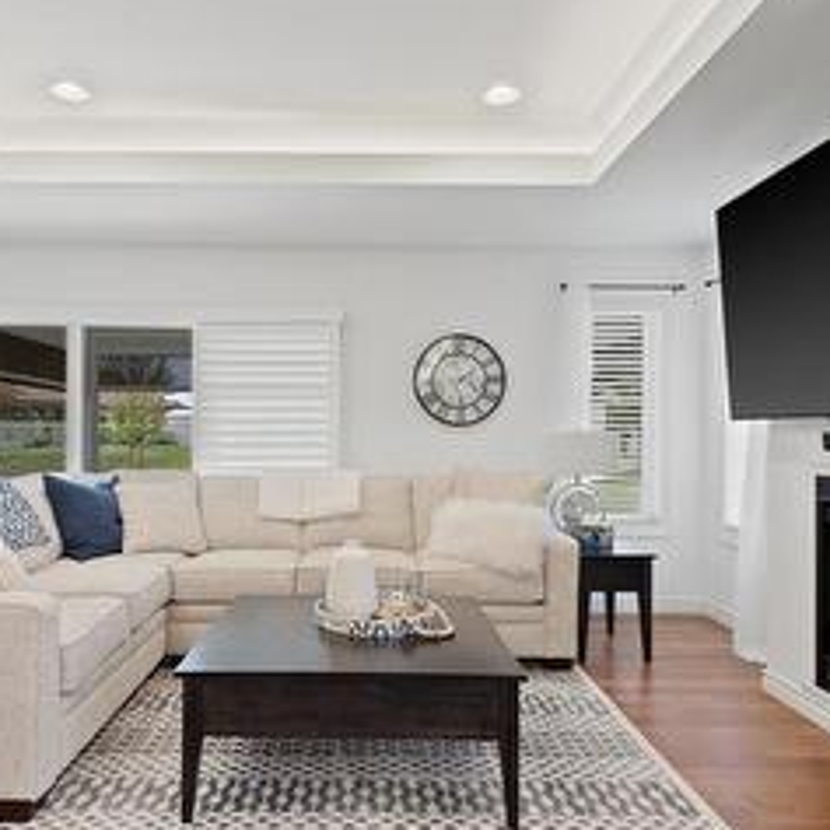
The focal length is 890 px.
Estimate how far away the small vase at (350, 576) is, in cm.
326.0
